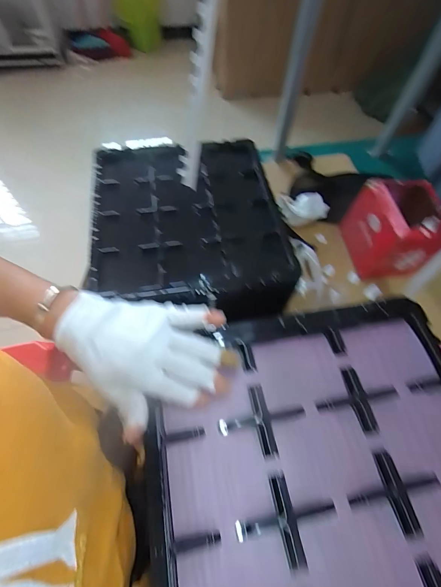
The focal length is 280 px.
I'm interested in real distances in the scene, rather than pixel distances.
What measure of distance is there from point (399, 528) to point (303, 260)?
0.456 meters

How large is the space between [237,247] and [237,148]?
25.8 cm

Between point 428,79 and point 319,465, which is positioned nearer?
point 319,465

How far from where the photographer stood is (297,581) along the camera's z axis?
221mm

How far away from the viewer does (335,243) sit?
650 mm

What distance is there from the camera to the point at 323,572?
224 millimetres

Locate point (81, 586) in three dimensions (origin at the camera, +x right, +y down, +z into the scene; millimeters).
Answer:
(-87, 183, 176)

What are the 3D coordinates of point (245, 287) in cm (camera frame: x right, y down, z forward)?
(3.9, -0.9, 43.5)

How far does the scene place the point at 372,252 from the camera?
0.556 meters

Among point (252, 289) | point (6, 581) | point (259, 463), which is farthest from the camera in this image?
point (252, 289)

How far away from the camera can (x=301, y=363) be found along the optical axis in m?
0.307

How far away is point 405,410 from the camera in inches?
11.23

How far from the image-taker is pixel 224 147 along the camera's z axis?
598 mm

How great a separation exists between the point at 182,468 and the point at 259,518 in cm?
7.8

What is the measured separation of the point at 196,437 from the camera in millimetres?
274

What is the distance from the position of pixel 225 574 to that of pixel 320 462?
118 mm

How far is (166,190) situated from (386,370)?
0.467 metres

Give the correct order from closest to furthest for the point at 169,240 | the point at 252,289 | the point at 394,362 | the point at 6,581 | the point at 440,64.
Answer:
the point at 6,581, the point at 394,362, the point at 252,289, the point at 169,240, the point at 440,64

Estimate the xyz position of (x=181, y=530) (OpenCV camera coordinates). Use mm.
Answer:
(-33, 200, 238)

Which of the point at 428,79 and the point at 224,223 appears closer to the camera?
the point at 224,223

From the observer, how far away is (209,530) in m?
0.239

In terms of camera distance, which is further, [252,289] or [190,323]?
[252,289]

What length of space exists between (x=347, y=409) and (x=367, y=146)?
0.801 metres
